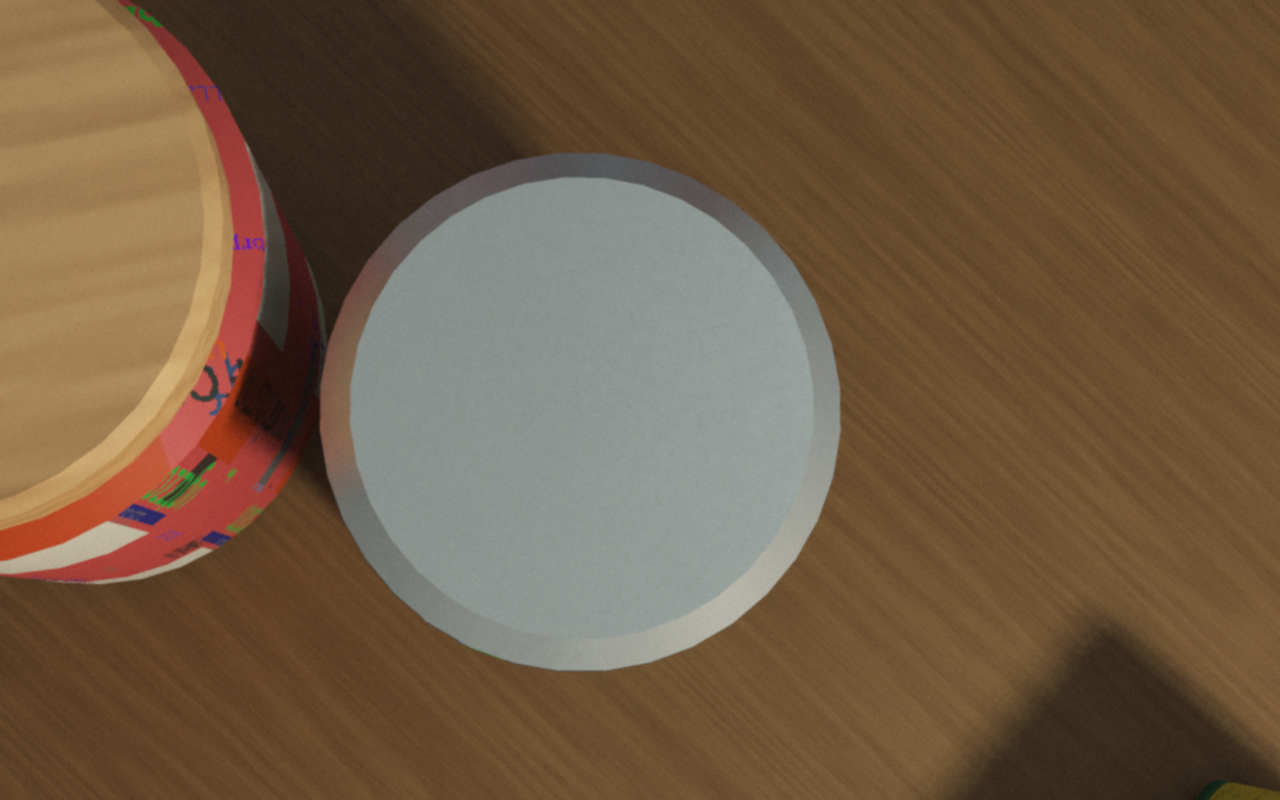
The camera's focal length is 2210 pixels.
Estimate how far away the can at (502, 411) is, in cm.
27.7
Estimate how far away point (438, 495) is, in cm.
27.3
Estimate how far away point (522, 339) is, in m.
0.28
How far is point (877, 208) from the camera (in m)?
0.41
